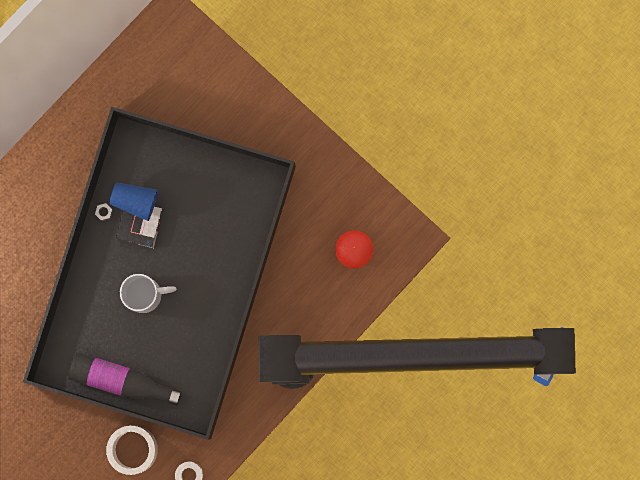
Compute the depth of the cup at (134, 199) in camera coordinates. Estimated at 337 cm.
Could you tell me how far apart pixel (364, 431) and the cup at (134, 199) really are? About 108 cm apart.
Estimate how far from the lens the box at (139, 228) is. Depth: 343 cm.
